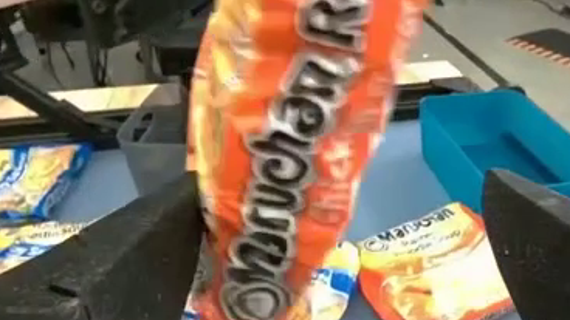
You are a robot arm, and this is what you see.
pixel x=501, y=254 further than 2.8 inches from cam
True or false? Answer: true
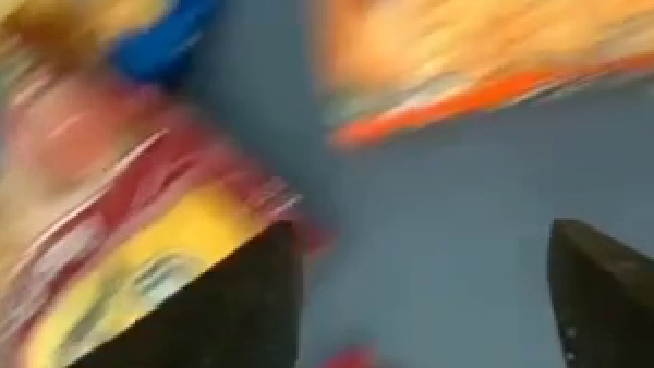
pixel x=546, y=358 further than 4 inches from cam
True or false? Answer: true
